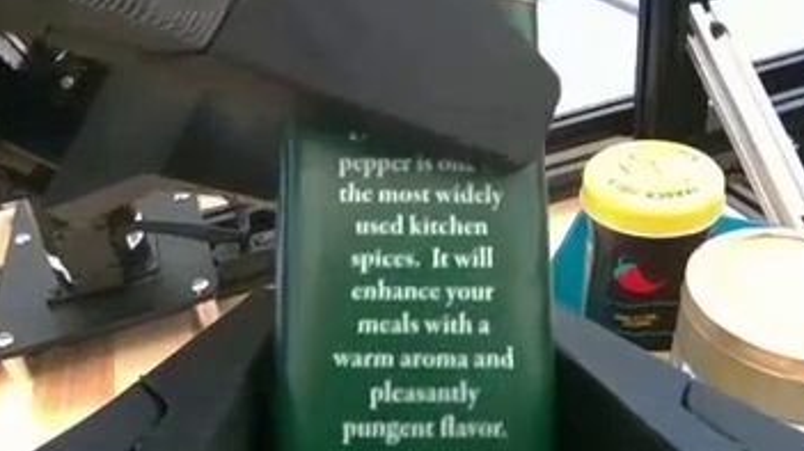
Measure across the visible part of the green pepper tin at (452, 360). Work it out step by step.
True size ≈ 3.0 cm
Endpoints: (278, 360), (553, 360)
Size in the image = 553 - 278 = 275 px
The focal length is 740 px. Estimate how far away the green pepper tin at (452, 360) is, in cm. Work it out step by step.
Distance = focal length · true size / size in the image = 740 · 3.0 / 275 = 8.1 cm
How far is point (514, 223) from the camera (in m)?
0.082
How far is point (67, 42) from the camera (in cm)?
7.1
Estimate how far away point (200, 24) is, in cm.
6.8
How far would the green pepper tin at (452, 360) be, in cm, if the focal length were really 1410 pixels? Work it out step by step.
Distance = focal length · true size / size in the image = 1410 · 3.0 / 275 = 15.4 cm
